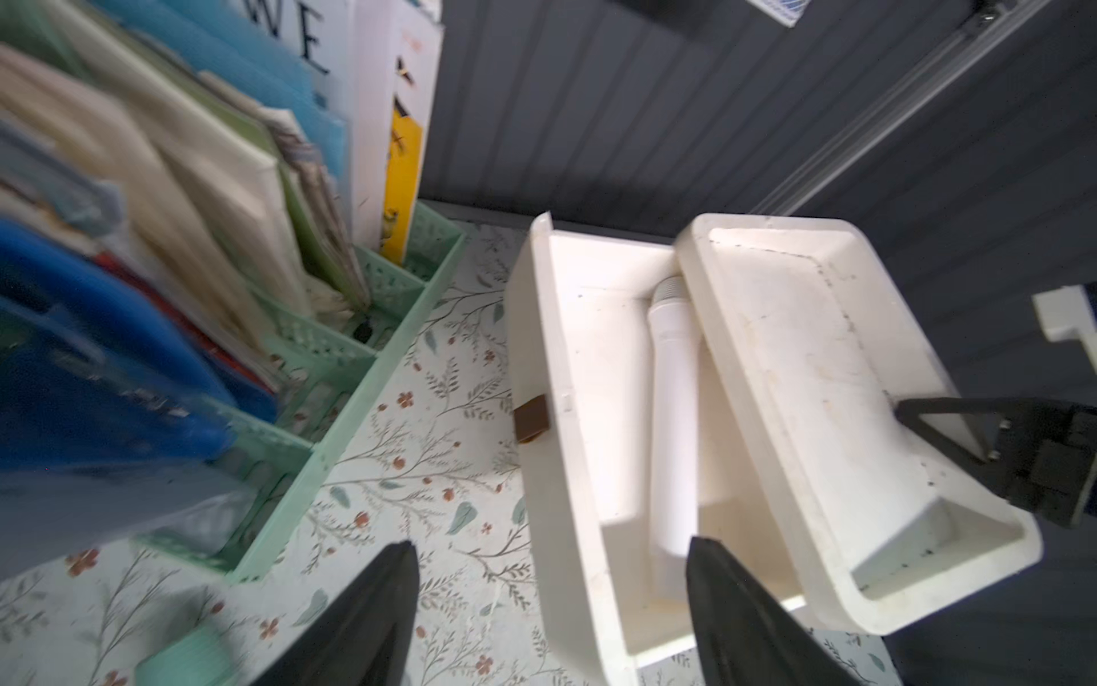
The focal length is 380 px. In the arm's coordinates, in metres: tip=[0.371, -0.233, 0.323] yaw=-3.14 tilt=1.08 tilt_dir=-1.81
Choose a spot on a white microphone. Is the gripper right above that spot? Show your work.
White microphone: pixel (676, 336)
Going straight down, the gripper lands at: (464, 574)
Gap right in the image ≈ 0.159 m
Gap up in the image ≈ 0.160 m
Image right, in the arm's axes = (cos(yaw), sin(yaw)) = (cos(-3.14), sin(-3.14)) = (-1.000, -0.002)
Image up, in the arm's axes = (-sin(yaw), cos(yaw)) = (0.002, -1.000)
Move = gap right × image right + gap up × image up = 0.159 × (-1.000, -0.002) + 0.160 × (0.002, -1.000) = (-0.159, -0.160) m
Goal = tip + move = (0.371, -0.233) + (-0.159, -0.160) = (0.212, -0.393) m
Length of the move = √((-0.159)² + (-0.160)²) = 0.226 m
Lined up (within 0.02 m)? 0.226 ≥ 0.02, so no
